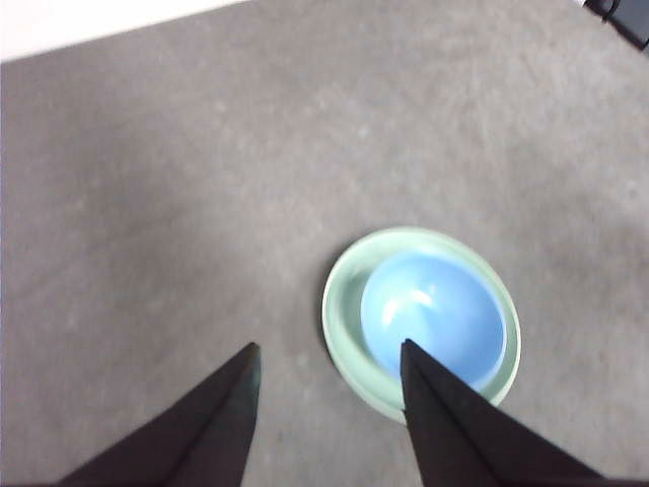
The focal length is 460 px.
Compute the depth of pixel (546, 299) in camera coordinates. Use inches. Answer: From where the picture was taken, pixel (546, 299) is about 20.2in away.
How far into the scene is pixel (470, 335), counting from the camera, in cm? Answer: The range from the camera to pixel (470, 335) is 44.5cm.
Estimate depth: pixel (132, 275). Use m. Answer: Looking through the camera, pixel (132, 275) is about 0.441m away.
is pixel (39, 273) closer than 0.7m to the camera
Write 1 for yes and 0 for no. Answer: 1
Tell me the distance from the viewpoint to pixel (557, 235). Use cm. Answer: The depth of pixel (557, 235) is 56.0cm.
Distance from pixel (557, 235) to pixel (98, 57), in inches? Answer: Between pixel (98, 57) and pixel (557, 235), the distance is 23.4in.
